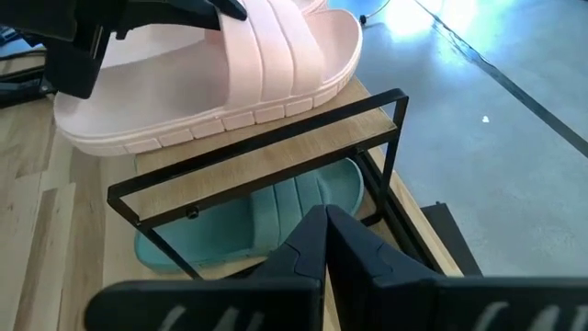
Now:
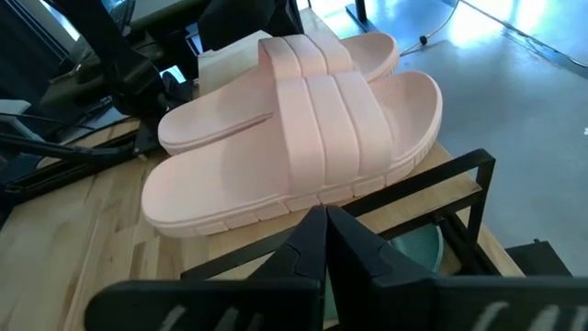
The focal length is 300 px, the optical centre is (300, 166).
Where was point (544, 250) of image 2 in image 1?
[443, 211]
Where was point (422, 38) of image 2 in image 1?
[362, 17]
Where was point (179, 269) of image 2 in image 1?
[99, 215]
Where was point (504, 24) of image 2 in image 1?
[433, 16]
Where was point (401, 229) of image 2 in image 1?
[328, 159]
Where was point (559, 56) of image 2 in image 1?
[473, 52]
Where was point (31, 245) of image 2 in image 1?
out of view
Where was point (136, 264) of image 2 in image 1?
[45, 211]
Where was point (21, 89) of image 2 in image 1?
out of view
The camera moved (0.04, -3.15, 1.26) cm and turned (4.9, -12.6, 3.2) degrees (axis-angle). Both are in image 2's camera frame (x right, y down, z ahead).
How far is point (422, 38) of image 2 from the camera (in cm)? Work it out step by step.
Match in image 1: (362, 17)
Lens distortion: small
With the camera's turn undone = (362, 17) rotated by (-4.9, 12.6, -3.2) degrees = (423, 34)
Disparity in y = 34 - 38 = -4 px, too small to triangulate
Depth by eye ~ 212.0 cm
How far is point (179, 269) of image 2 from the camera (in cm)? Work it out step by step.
Match in image 1: (99, 215)
Lens distortion: small
With the camera's turn undone = (99, 215) rotated by (-4.9, 12.6, -3.2) degrees = (184, 243)
Disparity in y = 243 - 269 = -26 px
Pixels from centre = 243 - 166 = 77 px
Depth = (focal length * move down - pixels from centre * move ahead) / disparity = (300 * (-3.15) - 77 * 1.26) / (-26) = (-945 - 97.02) / (-26) = -1042.02 / (-26) = 40.1 cm
